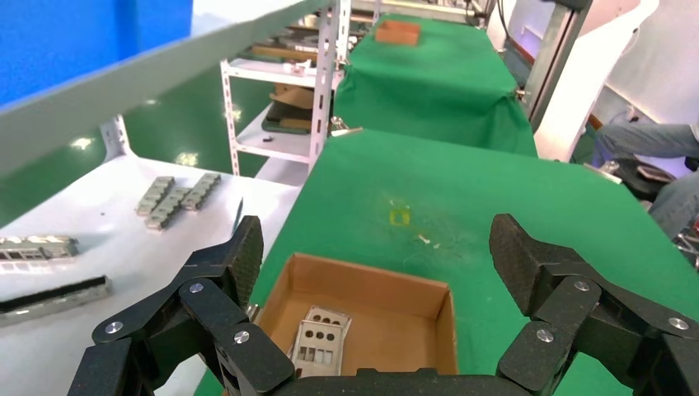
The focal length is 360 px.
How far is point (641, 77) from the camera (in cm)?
263.7
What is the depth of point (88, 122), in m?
0.159
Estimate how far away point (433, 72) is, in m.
1.215
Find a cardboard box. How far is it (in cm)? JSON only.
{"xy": [396, 32], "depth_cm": 149.9}
